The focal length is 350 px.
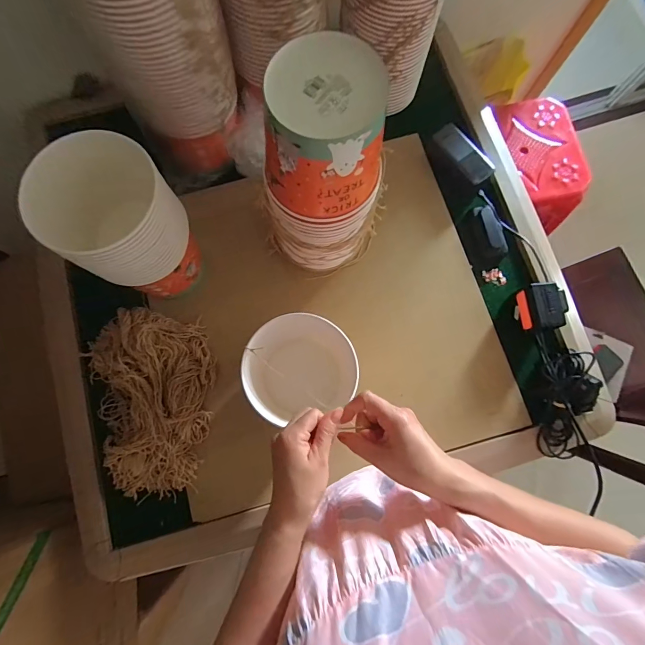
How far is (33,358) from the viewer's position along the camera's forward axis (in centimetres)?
95.5

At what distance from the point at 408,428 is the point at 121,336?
19.27 inches

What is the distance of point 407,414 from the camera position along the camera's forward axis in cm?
35.2

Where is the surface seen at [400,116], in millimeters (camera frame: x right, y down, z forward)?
(208, -553, 977)

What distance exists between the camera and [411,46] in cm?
61.8

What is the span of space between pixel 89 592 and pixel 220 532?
0.975 ft

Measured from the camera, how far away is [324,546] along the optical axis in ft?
1.140

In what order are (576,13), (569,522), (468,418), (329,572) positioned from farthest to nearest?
(576,13) → (468,418) → (569,522) → (329,572)

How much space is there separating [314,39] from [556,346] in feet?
1.911

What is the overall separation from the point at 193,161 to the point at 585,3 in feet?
4.080

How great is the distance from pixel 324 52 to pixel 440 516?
19.56 inches

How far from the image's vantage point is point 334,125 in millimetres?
371

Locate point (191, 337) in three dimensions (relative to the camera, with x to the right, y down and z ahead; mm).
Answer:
(-229, 27, 603)

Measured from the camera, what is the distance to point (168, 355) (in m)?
0.585

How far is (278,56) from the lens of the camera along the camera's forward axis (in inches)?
14.86

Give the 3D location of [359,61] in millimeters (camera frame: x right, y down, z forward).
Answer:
(38, -277, 385)

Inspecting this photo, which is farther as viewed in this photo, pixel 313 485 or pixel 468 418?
pixel 468 418

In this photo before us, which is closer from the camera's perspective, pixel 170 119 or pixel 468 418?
pixel 170 119

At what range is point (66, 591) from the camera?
0.577m

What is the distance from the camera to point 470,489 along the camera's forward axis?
332 mm

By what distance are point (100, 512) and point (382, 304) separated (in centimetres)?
59.3

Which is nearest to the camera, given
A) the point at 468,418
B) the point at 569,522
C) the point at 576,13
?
the point at 569,522

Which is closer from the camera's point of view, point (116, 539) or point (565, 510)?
point (565, 510)
